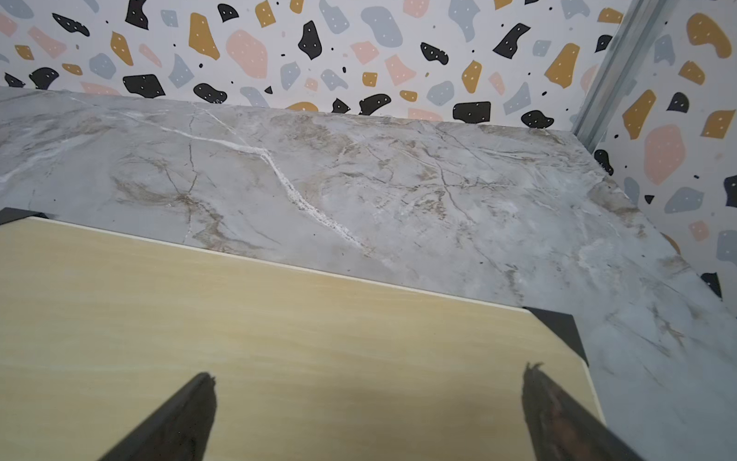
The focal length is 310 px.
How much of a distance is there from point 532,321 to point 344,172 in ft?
0.72

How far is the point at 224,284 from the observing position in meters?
0.23

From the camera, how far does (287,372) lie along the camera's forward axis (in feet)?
0.61

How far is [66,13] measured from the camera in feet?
1.33

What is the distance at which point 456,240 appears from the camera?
0.914 ft

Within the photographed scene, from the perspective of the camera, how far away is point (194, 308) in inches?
8.35

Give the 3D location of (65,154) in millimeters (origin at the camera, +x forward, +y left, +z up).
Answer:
(333, 327, 77)

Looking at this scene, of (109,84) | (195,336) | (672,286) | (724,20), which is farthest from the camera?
(109,84)

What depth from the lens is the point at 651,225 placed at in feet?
1.01

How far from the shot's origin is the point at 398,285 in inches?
9.49

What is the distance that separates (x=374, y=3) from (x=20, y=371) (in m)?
0.45

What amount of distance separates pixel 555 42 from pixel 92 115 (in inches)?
24.02

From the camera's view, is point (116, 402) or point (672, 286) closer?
point (116, 402)

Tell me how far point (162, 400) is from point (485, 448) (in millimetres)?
172

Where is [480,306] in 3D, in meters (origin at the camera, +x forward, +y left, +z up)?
(0.228, -0.081, -0.050)

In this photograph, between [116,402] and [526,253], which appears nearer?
[116,402]

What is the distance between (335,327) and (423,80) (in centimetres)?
36.2

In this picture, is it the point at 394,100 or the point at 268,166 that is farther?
the point at 394,100

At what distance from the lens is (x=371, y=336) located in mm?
206

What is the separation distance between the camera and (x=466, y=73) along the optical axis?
0.43 metres

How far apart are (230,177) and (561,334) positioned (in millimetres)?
315

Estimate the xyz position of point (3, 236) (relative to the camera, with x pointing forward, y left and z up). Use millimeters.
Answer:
(244, 284, -4)

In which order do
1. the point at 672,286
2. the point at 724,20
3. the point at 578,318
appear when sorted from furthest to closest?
1. the point at 724,20
2. the point at 672,286
3. the point at 578,318
